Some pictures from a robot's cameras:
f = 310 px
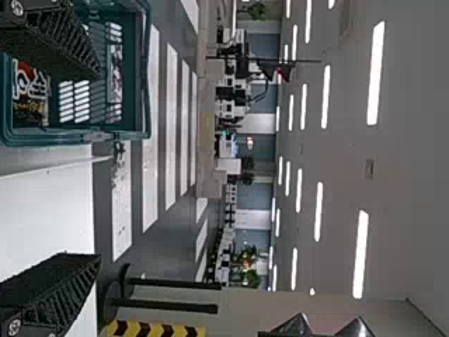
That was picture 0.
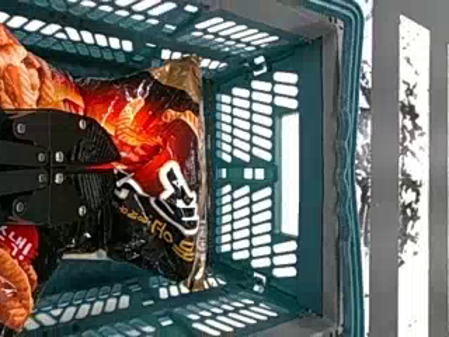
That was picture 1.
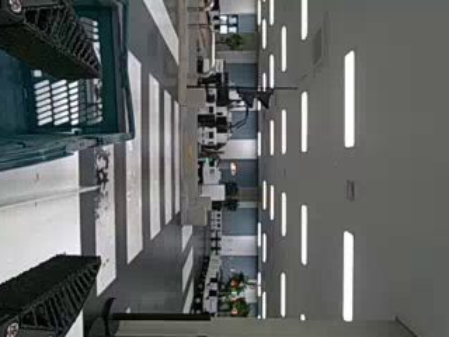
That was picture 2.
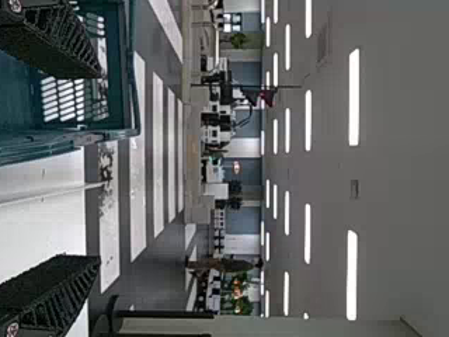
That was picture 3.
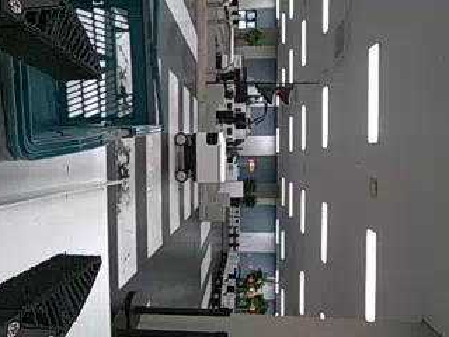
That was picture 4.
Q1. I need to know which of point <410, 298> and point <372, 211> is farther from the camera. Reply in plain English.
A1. Farther: point <372, 211>

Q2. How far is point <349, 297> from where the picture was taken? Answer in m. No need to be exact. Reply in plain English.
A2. 4.8 metres or so.

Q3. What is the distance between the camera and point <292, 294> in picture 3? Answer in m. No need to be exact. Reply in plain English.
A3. Point <292, 294> in picture 3 sits about 7.8 metres away.

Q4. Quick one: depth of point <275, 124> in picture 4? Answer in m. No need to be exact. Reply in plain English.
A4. Around 12.8 metres.

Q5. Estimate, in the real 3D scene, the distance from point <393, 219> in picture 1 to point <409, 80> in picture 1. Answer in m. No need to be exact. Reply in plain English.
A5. About 0.9 metres.

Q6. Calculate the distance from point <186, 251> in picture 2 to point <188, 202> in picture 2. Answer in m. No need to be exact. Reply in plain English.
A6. About 1.3 metres apart.

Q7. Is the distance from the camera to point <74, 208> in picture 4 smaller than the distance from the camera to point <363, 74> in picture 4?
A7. yes

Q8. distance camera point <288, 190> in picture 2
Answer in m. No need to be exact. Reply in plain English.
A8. Estimated at 8.2 metres.

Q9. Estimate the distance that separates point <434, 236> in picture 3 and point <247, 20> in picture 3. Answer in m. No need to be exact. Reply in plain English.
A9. I get 11.7 metres.

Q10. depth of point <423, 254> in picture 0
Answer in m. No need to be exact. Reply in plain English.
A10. Around 2.8 metres.

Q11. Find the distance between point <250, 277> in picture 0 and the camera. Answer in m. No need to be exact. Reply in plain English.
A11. Somewhere near 9.9 metres.

